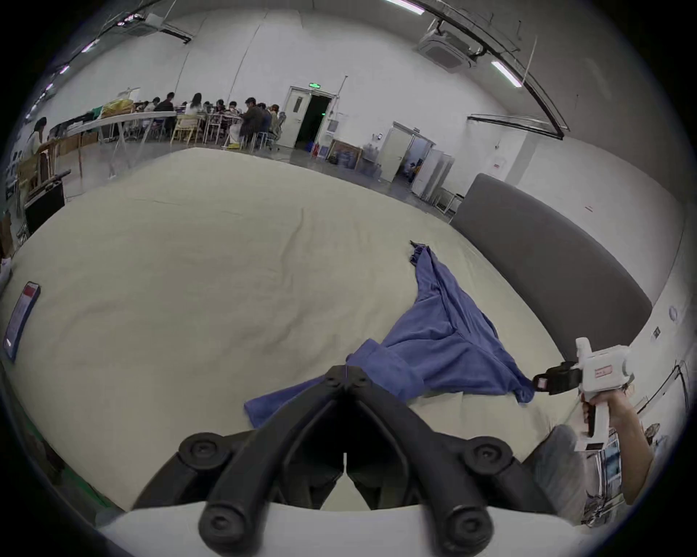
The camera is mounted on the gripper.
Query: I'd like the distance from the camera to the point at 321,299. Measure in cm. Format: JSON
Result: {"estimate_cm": 29}
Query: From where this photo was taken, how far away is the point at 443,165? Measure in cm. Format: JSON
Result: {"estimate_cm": 553}
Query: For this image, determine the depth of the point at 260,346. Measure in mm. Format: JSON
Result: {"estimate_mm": 200}
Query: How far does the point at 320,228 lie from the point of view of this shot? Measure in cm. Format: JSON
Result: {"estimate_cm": 46}
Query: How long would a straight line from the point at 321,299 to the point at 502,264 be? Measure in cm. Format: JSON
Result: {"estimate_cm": 114}
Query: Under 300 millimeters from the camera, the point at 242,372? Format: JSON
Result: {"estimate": true}
